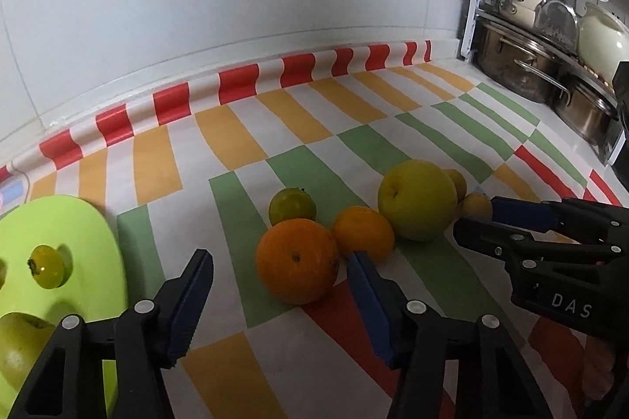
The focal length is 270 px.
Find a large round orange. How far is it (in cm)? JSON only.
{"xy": [296, 254], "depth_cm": 11.6}
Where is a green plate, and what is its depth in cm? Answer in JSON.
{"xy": [64, 223], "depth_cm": 15.5}
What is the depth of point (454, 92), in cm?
30.9
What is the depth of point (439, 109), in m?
0.273
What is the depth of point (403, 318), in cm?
6.9
